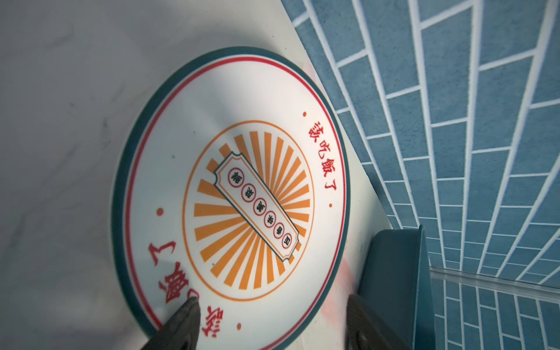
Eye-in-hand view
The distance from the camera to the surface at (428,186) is 364 mm.
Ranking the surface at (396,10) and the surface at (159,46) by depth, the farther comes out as the surface at (396,10).
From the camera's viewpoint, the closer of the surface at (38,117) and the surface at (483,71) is the surface at (38,117).
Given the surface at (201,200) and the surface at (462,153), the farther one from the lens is the surface at (462,153).
